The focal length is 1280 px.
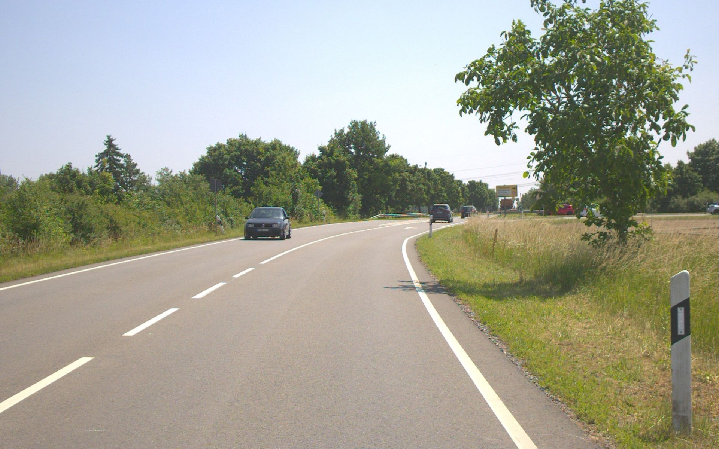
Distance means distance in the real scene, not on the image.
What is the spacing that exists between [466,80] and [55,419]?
16.9 meters

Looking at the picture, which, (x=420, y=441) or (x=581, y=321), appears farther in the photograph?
(x=581, y=321)

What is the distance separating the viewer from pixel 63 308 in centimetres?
1806

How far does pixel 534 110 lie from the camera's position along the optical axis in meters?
25.1

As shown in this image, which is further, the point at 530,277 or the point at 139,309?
the point at 530,277

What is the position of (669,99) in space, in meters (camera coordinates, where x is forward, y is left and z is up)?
(23.02, -5.60, 2.15)

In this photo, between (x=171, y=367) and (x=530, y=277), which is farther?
(x=530, y=277)

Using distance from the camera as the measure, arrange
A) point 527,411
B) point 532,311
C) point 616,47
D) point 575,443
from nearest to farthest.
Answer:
point 575,443 → point 527,411 → point 532,311 → point 616,47

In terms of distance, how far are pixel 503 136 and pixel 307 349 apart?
538 inches

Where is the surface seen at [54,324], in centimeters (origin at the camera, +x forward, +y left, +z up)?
(1583, 373, -128)

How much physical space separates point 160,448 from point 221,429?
0.70 metres

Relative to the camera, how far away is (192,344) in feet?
44.9

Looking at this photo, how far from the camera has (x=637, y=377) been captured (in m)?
11.7

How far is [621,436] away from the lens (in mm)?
8431

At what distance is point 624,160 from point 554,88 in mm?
1814

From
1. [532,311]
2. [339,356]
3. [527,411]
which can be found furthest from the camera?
[532,311]

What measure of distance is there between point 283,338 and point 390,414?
5216 mm

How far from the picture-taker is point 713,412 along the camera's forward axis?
9.86m

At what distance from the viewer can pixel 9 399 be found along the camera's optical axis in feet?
32.8

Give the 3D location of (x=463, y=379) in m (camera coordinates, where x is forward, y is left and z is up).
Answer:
(11.17, -0.93, -1.38)

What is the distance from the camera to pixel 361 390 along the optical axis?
34.5ft

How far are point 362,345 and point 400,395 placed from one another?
362 cm

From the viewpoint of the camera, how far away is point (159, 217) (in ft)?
177
